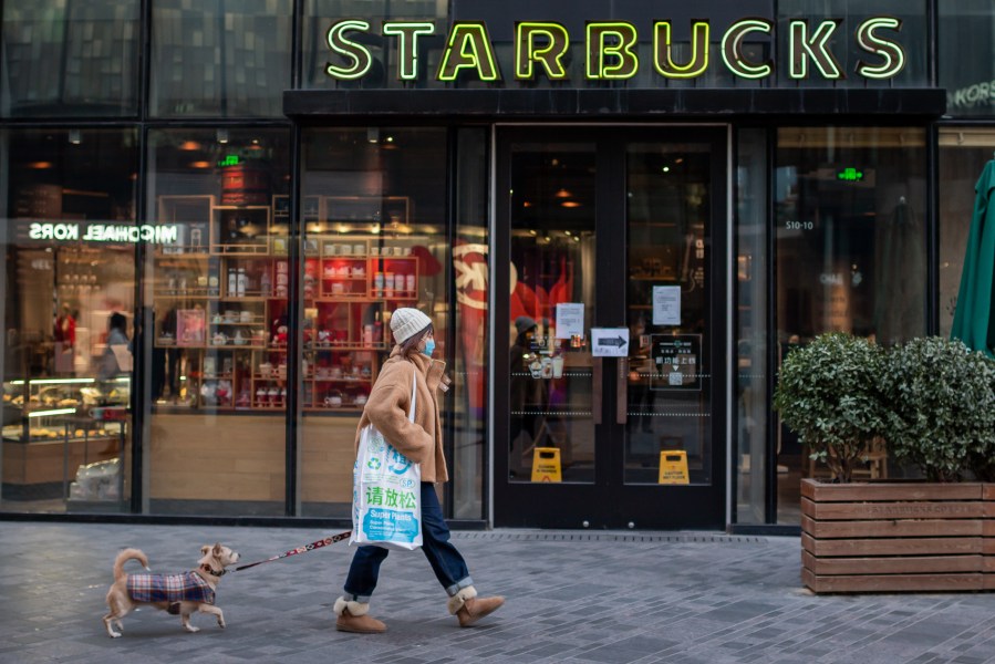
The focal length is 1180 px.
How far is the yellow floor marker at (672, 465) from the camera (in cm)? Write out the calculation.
Edges: (674, 449), (674, 485)
Real span across the view ≈ 30.1 cm
Span in pixels = 485 - 449 = 36 px
Distance = focal length · real span / span in pixels = 1180 · 30.1 / 36 = 986.6 cm
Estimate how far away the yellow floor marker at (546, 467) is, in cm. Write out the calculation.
Edges: (546, 446), (546, 482)
Real span across the view ≈ 31.0 cm
Span in pixels = 482 - 446 = 36 px
Distance = focal length · real span / span in pixels = 1180 · 31.0 / 36 = 1016.1 cm
